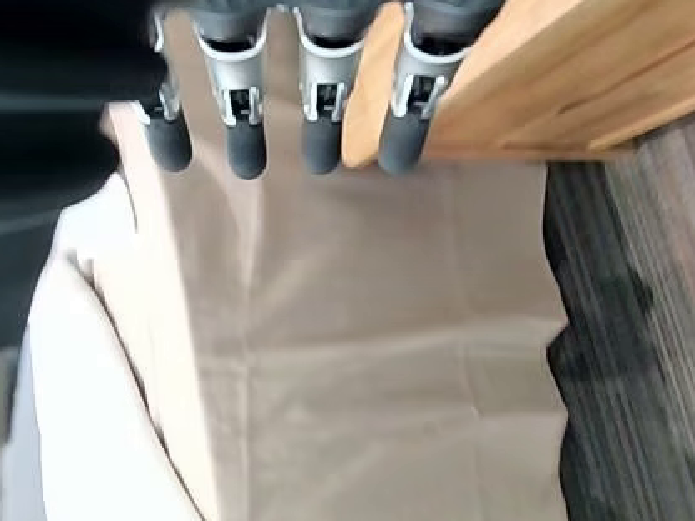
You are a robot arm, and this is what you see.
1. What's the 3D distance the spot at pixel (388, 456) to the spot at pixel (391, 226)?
It comes to 21.0 centimeters.
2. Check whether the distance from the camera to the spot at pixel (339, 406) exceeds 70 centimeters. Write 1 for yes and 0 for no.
0
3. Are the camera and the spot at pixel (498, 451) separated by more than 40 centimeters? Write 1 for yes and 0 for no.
1
